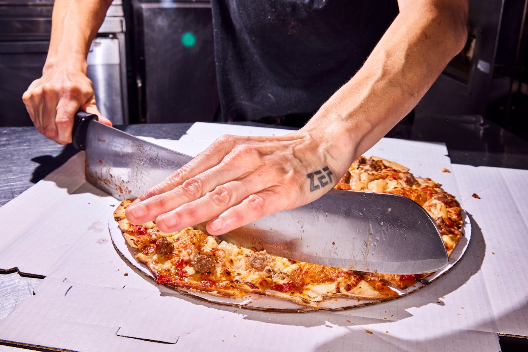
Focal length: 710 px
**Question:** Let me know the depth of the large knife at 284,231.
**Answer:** The large knife at 284,231 sits about 24.1in away.

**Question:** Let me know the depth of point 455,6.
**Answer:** Point 455,6 sits about 26.0in away.

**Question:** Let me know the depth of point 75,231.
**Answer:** Point 75,231 sits about 27.1in away.

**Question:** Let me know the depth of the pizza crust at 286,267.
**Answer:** The pizza crust at 286,267 sits about 24.7in away.

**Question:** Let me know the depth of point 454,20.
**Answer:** Point 454,20 sits about 25.8in away.

